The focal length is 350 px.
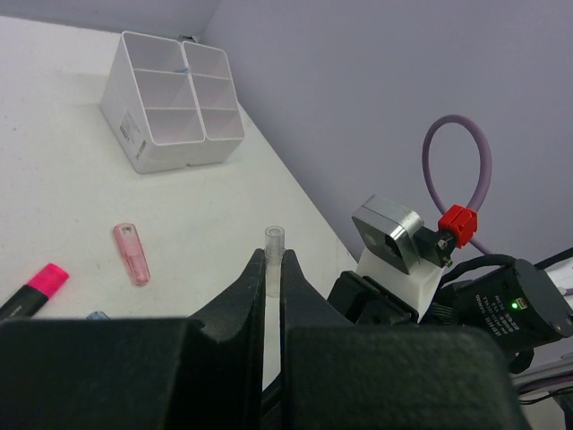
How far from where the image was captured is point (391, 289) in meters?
0.233

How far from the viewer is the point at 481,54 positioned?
0.575m

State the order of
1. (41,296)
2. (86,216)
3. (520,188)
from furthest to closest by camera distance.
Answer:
(520,188), (86,216), (41,296)

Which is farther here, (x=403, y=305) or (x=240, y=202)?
(x=240, y=202)

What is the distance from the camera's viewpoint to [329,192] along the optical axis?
80.2cm

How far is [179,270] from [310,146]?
0.440 meters

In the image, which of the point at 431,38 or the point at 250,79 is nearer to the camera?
the point at 431,38

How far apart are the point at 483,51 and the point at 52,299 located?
70.9cm

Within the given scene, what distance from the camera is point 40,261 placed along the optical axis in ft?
1.248

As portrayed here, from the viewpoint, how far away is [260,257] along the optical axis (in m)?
0.134

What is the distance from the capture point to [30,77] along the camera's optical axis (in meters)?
0.499

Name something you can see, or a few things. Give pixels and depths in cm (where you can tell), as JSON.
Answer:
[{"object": "white six-compartment organiser", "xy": [125, 107], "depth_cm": 49.8}, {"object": "small clear pen cap", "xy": [273, 240]}]

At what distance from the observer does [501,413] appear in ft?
0.096

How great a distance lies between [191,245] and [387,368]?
0.510m

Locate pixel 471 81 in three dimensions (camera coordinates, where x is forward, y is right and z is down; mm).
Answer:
(593, 308, -234)

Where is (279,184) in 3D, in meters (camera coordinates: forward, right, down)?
(0.734, -0.026, -0.068)

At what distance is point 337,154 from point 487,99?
30.1 cm

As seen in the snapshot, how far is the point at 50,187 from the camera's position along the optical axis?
0.430 meters
